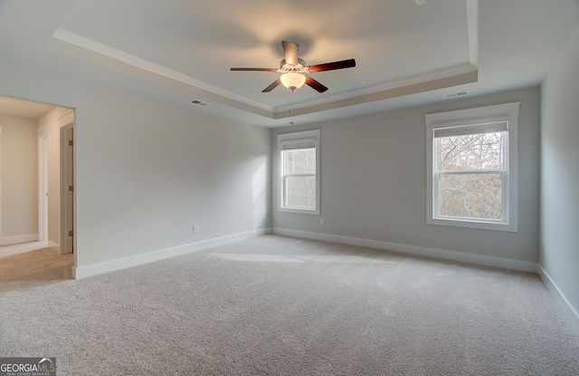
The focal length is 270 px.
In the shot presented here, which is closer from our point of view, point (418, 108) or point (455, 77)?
point (455, 77)

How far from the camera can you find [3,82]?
9.11ft

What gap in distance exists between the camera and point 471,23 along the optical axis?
242 cm

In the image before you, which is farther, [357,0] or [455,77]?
[455,77]

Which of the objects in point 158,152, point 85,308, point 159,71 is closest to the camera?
point 85,308

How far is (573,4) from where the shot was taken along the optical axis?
74.3 inches

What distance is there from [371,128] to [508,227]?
2543 millimetres

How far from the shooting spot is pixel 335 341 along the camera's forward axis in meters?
2.02

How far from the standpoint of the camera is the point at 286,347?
1945mm

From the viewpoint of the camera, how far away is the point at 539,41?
2371mm

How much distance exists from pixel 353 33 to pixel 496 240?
3.43 meters

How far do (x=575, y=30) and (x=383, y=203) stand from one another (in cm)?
310

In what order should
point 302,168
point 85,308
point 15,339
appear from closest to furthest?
1. point 15,339
2. point 85,308
3. point 302,168

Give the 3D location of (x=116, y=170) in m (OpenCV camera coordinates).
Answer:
(-2.39, -0.24, 3.66)

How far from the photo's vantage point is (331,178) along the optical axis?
5414mm

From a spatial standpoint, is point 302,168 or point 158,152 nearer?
point 158,152

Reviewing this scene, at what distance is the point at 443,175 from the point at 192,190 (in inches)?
164

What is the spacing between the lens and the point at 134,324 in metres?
2.25

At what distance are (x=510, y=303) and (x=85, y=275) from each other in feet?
15.8

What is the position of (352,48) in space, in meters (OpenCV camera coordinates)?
(0.69, -1.53, 2.93)

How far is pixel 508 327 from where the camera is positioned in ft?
7.25

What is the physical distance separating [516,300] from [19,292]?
5.24 m

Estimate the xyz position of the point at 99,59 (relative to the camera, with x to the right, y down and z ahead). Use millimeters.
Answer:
(-2075, -1400, 2896)
